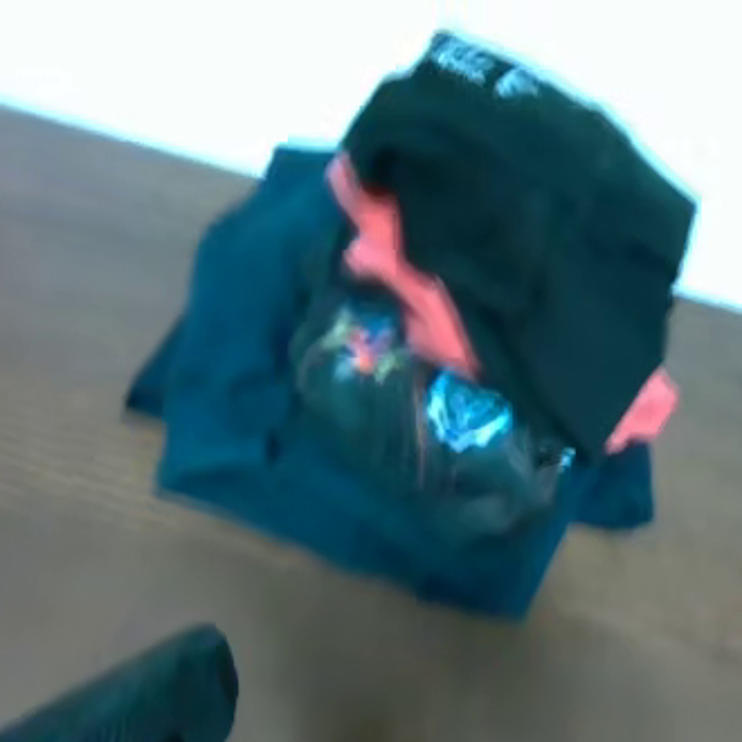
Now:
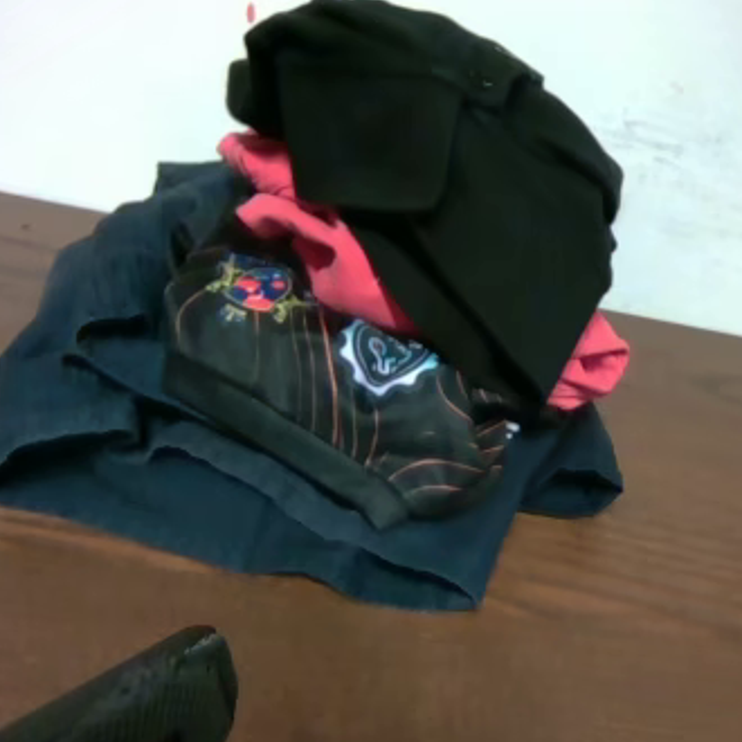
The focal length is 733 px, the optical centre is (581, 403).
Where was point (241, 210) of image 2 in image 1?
[351, 258]
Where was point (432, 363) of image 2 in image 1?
[505, 417]
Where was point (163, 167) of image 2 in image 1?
[278, 153]
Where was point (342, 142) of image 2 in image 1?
[441, 233]
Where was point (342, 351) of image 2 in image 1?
[429, 410]
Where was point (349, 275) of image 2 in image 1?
[442, 332]
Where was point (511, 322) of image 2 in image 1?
[571, 400]
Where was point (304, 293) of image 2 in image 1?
[403, 343]
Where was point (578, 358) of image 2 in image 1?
[628, 415]
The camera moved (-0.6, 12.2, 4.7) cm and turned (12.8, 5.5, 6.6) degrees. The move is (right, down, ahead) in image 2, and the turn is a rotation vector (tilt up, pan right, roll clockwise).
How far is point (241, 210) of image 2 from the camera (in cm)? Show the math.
Same point in image 1: (351, 258)
Lens distortion: small
Without the rotation = (351, 258) rotated by (-12.8, -5.5, -6.6) degrees = (269, 453)
Disparity in y = 453 − 210 = 243 px
Pixels from centre = 453 − 403 = 50 px
Depth = (focal length × move down − pixels from centre × move ahead) / disparity = (733 × 12.2 − 50 × 4.7) / 243 = (8942.6 − 235) / 243 = 8707.6 / 243 = 35.8 cm
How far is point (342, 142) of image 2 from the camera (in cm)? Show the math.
Same point in image 1: (441, 233)
Lens distortion: small
Without the rotation = (441, 233) rotated by (-12.8, -5.5, -6.6) degrees = (361, 419)
Disparity in y = 419 − 142 = 277 px
Pixels from centre = 419 − 403 = 16 px
Depth = (focal length × move down − pixels from centre × move ahead) / disparity = (733 × 12.2 − 16 × 4.7) / 277 = (8942.6 − 75.2) / 277 = 8867.4 / 277 = 32.0 cm
